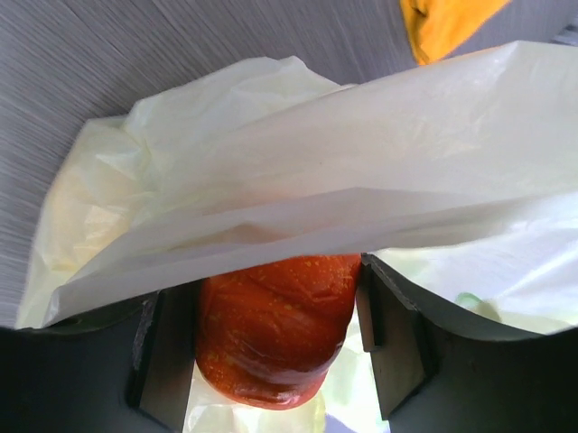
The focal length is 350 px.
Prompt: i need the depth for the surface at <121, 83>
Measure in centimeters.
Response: about 19.2 cm

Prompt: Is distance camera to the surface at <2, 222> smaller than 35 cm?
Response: yes

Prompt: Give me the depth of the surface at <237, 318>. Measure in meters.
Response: about 0.108 m

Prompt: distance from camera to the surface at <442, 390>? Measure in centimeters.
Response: about 6.6 cm

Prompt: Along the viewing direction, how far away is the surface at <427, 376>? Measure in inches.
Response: about 2.8 in

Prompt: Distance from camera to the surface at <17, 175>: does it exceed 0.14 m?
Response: yes

